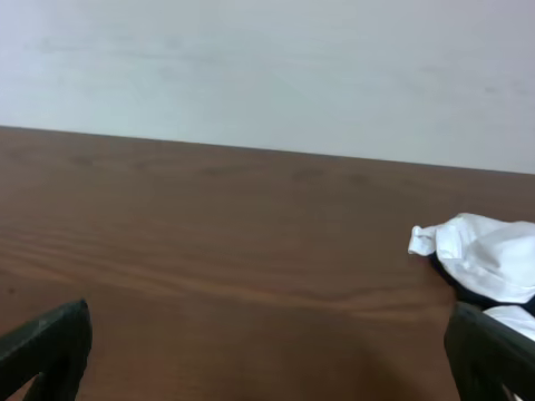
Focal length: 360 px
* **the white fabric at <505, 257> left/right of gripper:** right
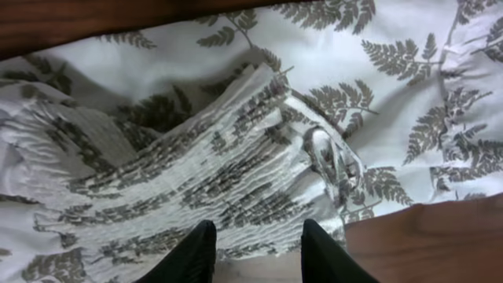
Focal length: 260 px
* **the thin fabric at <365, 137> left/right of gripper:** right
